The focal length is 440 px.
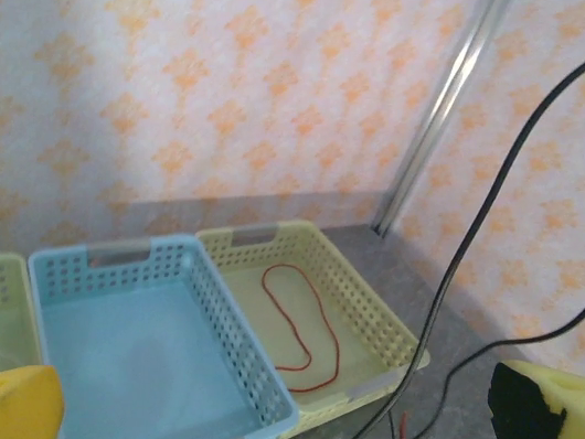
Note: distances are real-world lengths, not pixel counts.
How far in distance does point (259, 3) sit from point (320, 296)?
428 millimetres

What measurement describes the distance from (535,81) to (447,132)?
0.555ft

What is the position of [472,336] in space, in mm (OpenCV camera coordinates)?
(300, 196, 733)

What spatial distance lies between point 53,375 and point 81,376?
17.20 inches

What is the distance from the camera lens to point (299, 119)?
2.246 ft

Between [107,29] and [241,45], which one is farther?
[241,45]

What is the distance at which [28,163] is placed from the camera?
50.3cm

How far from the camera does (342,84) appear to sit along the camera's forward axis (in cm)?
68.5

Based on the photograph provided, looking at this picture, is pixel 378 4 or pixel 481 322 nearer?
pixel 378 4

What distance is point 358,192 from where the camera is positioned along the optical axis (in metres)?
0.873

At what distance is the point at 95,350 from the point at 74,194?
206mm

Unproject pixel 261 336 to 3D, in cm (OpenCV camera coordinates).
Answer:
(-4.3, 16.1, 59.2)

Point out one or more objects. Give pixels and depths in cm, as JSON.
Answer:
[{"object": "yellow basket", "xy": [368, 307], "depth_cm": 61.9}]

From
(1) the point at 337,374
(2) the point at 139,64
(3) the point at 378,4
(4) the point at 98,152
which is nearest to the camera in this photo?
(2) the point at 139,64

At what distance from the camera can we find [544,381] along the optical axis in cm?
8.1

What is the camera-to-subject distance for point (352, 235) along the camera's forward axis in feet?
2.887

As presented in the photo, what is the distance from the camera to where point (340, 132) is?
747mm

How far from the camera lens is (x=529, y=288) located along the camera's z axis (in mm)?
736
